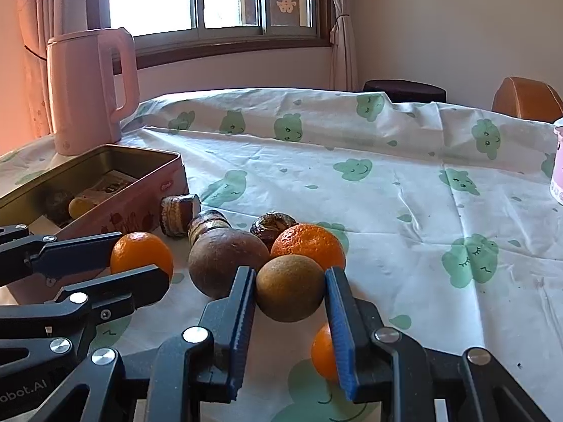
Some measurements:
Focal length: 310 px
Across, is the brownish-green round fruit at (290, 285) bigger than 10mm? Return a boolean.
True

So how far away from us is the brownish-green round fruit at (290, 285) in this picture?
Roughly 4.1in.

